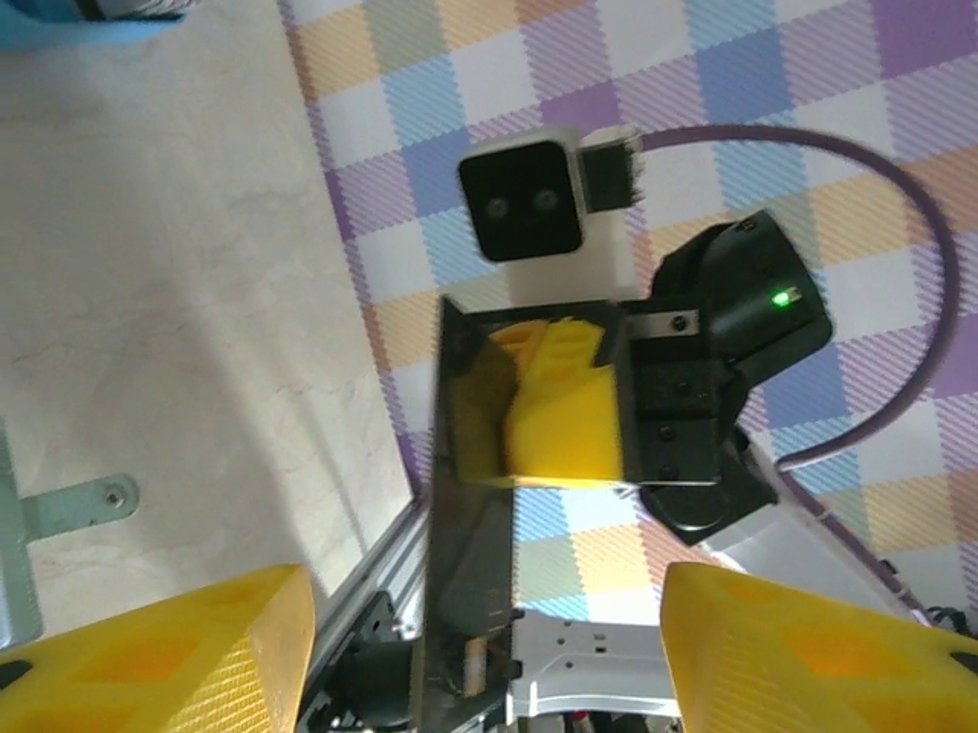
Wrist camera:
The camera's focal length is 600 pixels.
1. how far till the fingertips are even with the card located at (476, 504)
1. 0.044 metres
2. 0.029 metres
1
